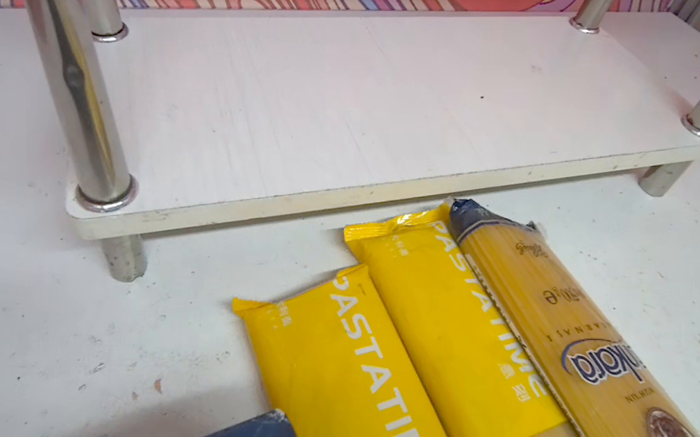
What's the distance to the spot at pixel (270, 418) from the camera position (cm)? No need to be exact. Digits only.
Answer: 18
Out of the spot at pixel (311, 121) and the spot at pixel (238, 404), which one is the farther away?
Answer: spot at pixel (311, 121)
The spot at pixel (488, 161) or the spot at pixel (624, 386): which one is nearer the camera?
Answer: spot at pixel (624, 386)
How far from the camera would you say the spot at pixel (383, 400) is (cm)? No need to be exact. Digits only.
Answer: 24
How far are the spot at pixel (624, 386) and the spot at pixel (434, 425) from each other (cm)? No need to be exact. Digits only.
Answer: 11
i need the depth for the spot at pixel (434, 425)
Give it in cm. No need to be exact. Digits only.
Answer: 25
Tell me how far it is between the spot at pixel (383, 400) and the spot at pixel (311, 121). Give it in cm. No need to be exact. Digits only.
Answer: 18
